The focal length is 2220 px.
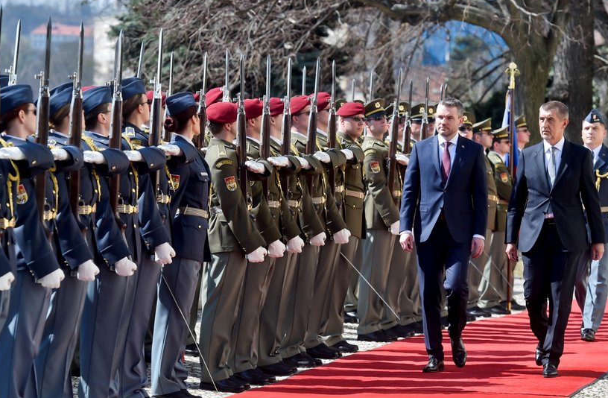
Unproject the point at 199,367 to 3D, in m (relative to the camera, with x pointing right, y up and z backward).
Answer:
(-0.74, -1.19, -15.71)

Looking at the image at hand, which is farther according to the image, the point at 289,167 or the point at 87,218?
the point at 289,167

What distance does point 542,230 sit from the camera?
1499 centimetres

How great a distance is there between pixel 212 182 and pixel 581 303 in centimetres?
627

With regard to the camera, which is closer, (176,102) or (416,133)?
(176,102)

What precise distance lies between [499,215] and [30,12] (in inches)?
1493

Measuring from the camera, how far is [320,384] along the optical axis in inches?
566

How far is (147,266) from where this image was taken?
40.8ft

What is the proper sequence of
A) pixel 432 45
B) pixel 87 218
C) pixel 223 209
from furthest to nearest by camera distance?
pixel 432 45 → pixel 223 209 → pixel 87 218

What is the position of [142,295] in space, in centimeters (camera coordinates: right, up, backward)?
(-91, -55, -1258)

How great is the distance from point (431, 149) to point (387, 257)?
14.1 ft

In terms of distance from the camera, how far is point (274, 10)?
30.5m

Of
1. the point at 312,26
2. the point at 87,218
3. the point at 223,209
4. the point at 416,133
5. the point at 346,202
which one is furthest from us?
the point at 312,26

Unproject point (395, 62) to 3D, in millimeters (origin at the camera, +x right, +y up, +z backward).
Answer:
(1400, 2085, -34092)

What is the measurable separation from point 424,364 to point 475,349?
170 cm

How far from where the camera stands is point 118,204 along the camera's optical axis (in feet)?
38.9

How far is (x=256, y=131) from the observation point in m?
15.0

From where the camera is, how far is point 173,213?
13.0m

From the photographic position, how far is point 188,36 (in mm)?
29922

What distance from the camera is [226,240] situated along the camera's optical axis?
13916 mm

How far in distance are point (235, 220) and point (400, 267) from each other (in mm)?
6376

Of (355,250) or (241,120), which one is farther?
(355,250)

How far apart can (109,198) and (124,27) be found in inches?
841
